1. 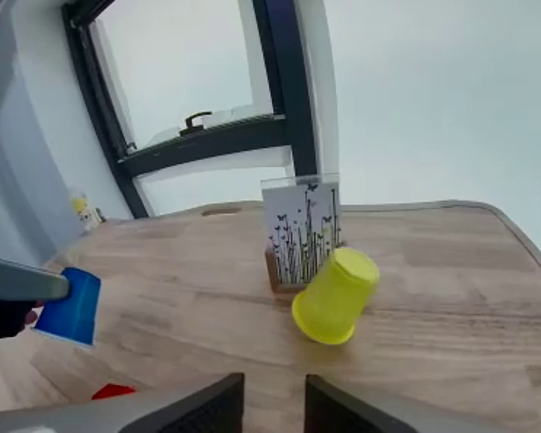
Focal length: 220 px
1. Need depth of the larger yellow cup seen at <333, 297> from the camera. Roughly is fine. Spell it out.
eighteen centimetres
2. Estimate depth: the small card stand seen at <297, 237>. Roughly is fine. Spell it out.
twenty-six centimetres
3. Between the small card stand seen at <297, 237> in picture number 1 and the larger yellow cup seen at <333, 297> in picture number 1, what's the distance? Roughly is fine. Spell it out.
ten centimetres
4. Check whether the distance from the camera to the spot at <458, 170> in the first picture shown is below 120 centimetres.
yes
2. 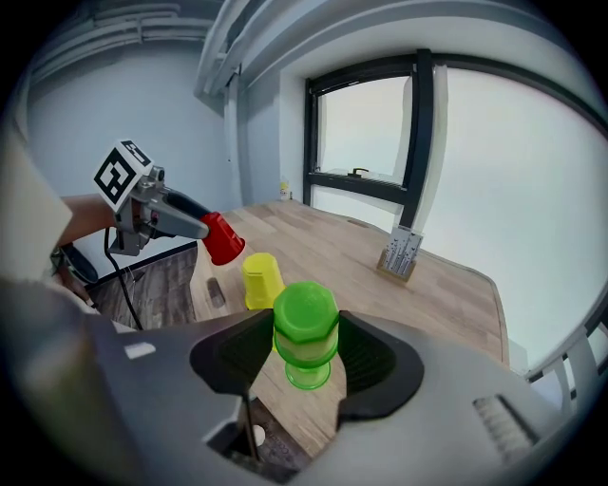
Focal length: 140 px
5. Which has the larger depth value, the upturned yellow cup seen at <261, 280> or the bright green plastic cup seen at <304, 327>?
the upturned yellow cup
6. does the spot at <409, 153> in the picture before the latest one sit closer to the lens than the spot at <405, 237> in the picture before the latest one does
no
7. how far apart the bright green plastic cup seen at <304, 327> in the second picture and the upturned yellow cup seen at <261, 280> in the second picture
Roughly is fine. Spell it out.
eleven centimetres
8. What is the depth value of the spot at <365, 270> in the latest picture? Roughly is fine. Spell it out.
forty centimetres
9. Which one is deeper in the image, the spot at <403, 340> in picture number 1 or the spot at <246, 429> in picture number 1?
the spot at <403, 340> in picture number 1
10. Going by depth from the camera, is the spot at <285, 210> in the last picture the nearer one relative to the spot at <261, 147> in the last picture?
yes
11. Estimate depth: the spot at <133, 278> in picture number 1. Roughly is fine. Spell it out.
thirty-eight centimetres
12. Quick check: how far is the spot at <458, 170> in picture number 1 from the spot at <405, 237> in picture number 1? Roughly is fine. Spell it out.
fifty-six centimetres
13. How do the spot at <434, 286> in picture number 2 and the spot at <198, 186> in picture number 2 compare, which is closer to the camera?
the spot at <434, 286> in picture number 2
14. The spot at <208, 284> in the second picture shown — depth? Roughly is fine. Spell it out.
thirty-four centimetres
